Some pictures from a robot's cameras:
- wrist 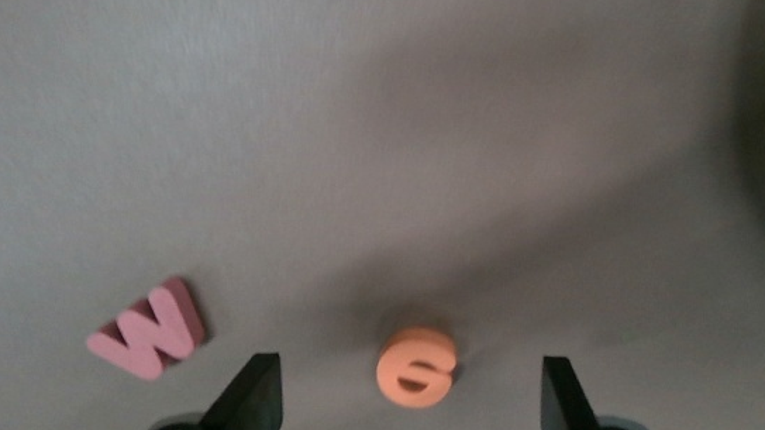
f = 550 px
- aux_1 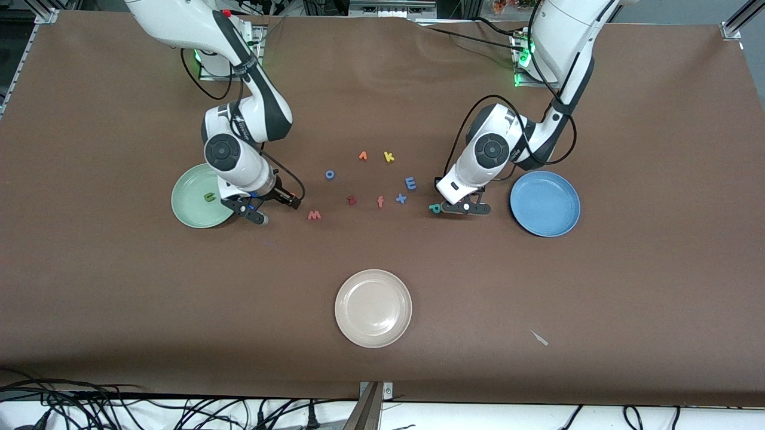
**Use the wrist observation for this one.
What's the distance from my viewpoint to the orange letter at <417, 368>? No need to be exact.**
Around 181 millimetres

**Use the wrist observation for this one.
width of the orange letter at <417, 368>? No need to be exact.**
Around 26 millimetres

